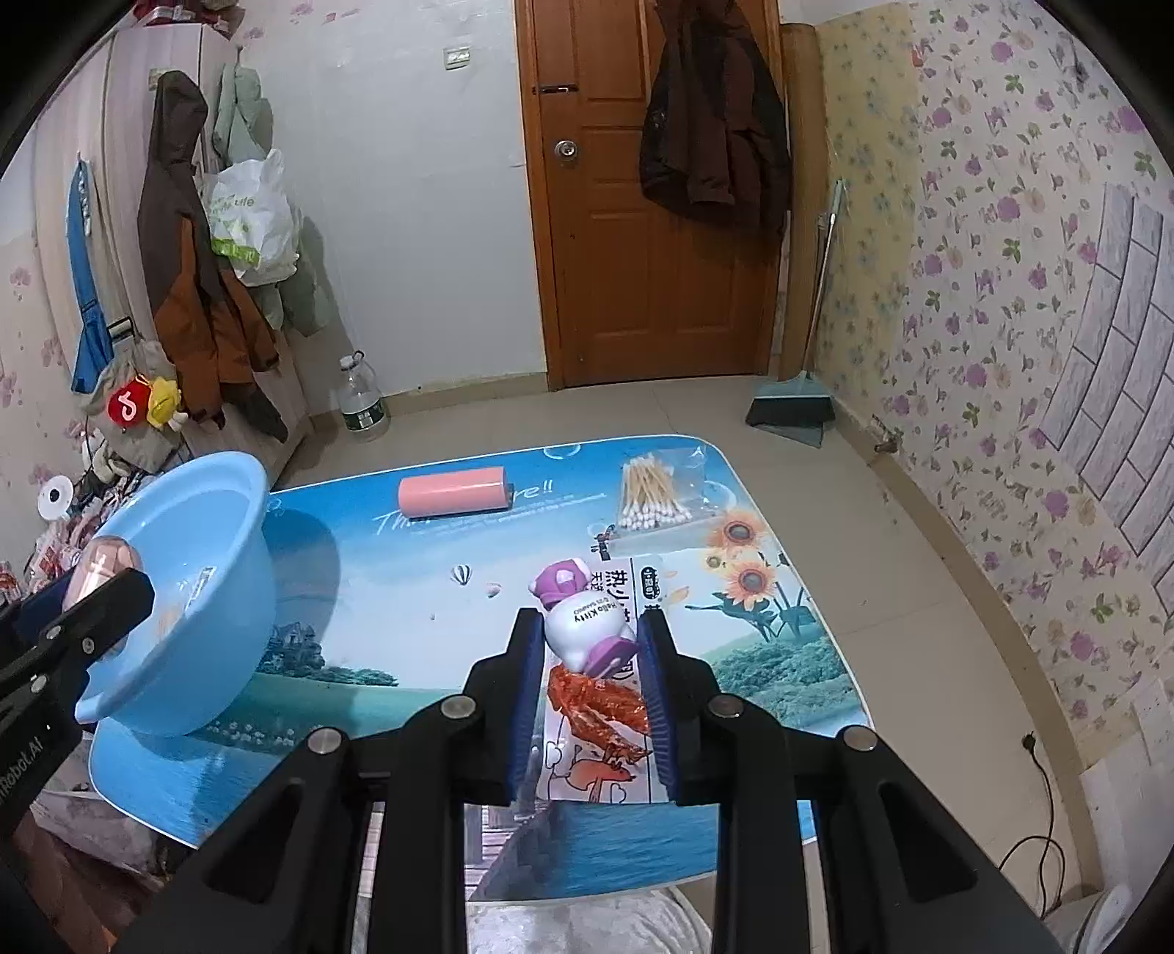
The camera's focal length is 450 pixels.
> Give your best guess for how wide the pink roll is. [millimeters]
34
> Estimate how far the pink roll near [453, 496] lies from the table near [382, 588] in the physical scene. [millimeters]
90
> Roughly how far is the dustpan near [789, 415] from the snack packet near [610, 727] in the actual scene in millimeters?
1388
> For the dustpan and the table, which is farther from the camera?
dustpan
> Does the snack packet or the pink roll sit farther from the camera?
pink roll
